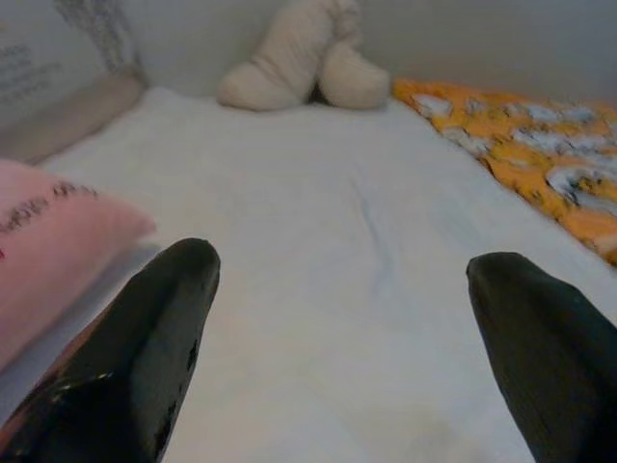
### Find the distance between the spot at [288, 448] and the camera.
26.2 cm

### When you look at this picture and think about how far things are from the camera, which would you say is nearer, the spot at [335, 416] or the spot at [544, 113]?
the spot at [335, 416]

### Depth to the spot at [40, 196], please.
31.9 cm

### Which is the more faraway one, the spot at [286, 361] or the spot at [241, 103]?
the spot at [241, 103]

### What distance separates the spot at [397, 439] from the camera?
27.4 cm

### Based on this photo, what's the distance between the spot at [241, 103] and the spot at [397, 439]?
90.3 cm

